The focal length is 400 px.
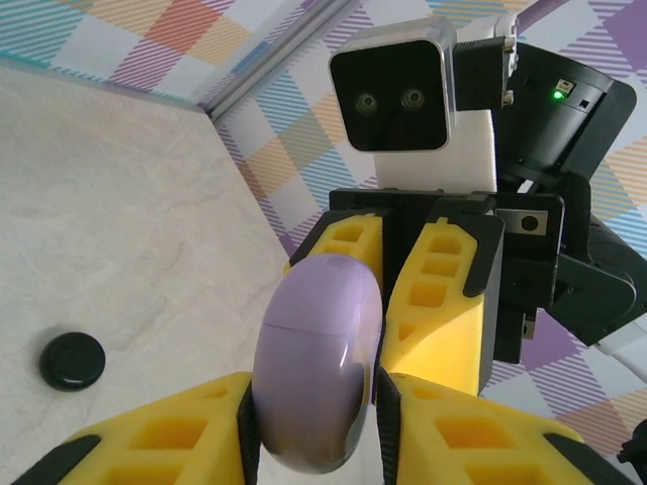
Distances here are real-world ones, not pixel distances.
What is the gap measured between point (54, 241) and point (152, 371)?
15.7 cm

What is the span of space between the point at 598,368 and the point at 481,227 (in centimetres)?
69.2

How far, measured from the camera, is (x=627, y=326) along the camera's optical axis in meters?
0.233

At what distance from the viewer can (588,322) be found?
8.77 inches

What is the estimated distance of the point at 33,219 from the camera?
1.223ft

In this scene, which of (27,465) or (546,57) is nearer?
(546,57)

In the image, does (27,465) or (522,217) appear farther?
(27,465)

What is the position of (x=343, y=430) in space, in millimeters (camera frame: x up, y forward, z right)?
(-38, 80, 5)

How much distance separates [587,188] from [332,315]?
19.6cm

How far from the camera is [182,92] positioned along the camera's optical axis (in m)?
0.720

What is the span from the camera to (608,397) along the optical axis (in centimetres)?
65.1

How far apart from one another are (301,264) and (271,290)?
1.825ft

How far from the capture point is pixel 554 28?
0.592 meters

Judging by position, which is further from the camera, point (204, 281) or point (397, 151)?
point (204, 281)

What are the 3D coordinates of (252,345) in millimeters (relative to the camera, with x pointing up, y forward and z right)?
(-136, 533, -88)

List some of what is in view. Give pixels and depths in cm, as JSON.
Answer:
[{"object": "lilac case", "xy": [317, 364], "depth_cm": 7.8}]

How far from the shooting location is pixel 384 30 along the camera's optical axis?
0.141 metres

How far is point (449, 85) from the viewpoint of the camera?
137mm
